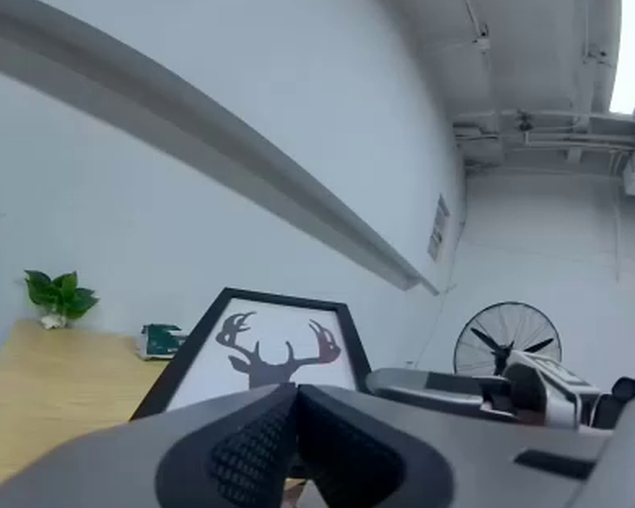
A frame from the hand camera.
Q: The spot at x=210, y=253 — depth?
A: From where the picture was taken, the spot at x=210, y=253 is about 33.2 inches away.
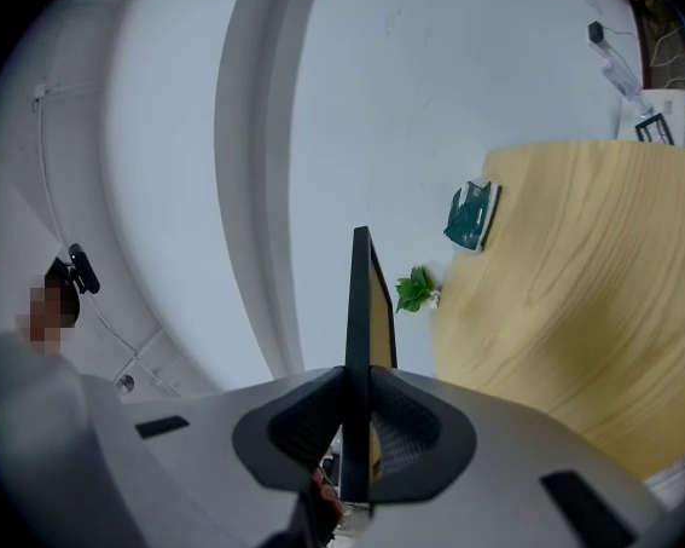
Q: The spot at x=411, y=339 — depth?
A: From where the picture was taken, the spot at x=411, y=339 is about 31.7 inches away.
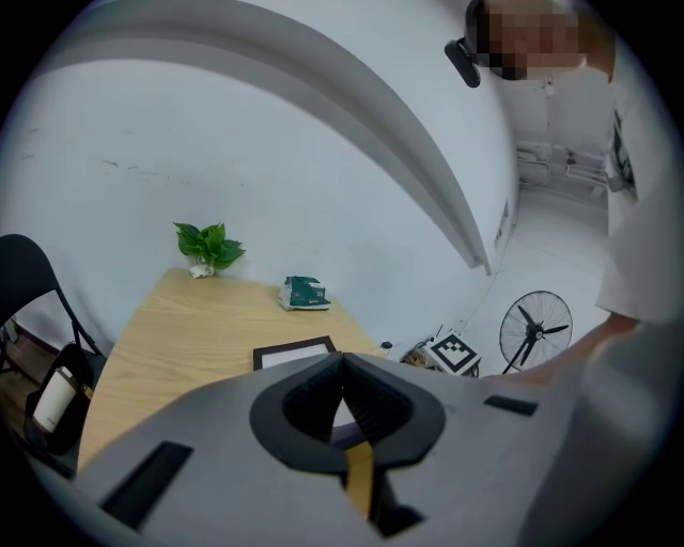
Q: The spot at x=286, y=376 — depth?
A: From where the picture was taken, the spot at x=286, y=376 is about 2.8 inches away.
